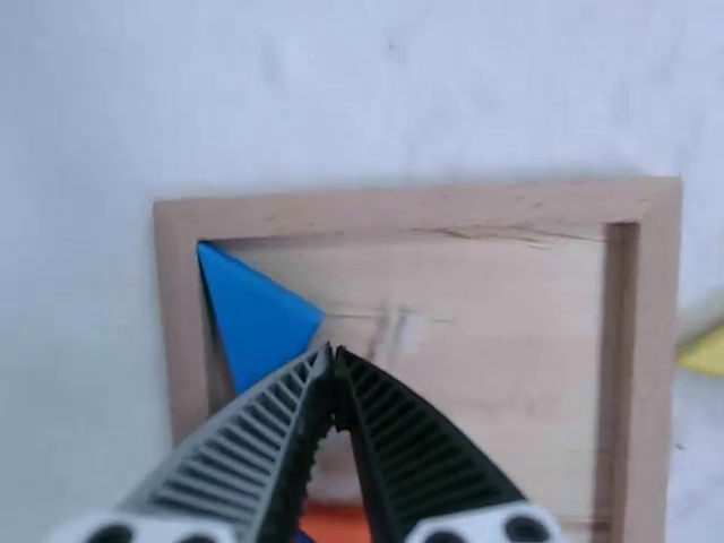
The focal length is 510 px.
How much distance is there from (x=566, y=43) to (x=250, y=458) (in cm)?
11.0

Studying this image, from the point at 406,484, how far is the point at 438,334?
0.05 metres

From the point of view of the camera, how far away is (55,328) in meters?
0.13

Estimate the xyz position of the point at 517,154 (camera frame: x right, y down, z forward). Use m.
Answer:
(0.036, -0.028, 0.119)

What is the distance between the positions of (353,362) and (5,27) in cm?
11.5

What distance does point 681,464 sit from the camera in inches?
5.00

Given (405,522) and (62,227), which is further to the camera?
(62,227)

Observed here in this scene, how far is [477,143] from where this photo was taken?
0.392ft

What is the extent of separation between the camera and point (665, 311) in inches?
4.55

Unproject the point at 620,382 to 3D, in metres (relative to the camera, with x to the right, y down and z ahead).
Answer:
(0.062, 0.026, 0.122)

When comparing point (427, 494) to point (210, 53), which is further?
point (210, 53)

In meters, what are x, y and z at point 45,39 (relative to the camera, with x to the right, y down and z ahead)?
(-0.075, -0.056, 0.121)

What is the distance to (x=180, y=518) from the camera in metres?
0.08

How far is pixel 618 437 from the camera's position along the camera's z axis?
0.12 meters

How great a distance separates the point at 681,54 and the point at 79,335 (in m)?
0.16

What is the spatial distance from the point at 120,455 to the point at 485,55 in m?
0.14

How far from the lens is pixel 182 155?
0.12 meters

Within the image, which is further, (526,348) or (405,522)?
(526,348)

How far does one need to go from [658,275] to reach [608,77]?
46 mm

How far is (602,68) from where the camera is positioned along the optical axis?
11.6cm

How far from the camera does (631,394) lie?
0.390 feet
